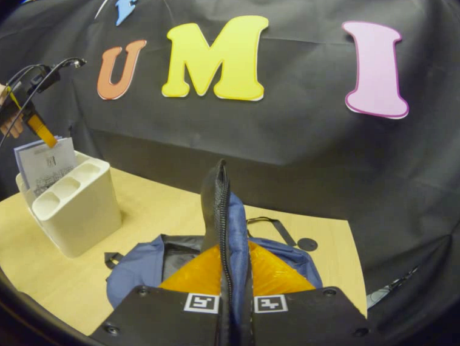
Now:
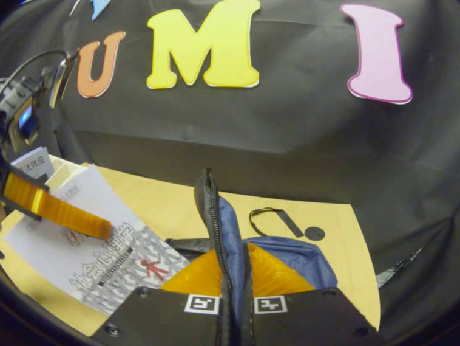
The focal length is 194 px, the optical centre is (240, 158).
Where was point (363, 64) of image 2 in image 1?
[360, 80]
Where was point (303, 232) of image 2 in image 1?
[296, 242]
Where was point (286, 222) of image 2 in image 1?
[280, 232]
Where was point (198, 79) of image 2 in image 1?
[209, 91]
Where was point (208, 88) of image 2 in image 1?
[217, 99]
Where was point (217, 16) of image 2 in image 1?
[229, 32]
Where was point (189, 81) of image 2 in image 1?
[200, 92]
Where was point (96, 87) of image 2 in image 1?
[114, 90]
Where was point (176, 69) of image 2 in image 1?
[190, 79]
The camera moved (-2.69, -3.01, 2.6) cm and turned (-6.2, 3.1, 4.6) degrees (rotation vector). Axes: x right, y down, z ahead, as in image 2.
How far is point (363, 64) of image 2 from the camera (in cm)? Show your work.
Match in image 1: (360, 80)
Lens distortion: too large to triangulate
Depth by eye ≈ 32.1 cm
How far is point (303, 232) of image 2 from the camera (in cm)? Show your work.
Match in image 1: (296, 242)
Lens distortion: too large to triangulate
Depth by eye ≈ 44.4 cm
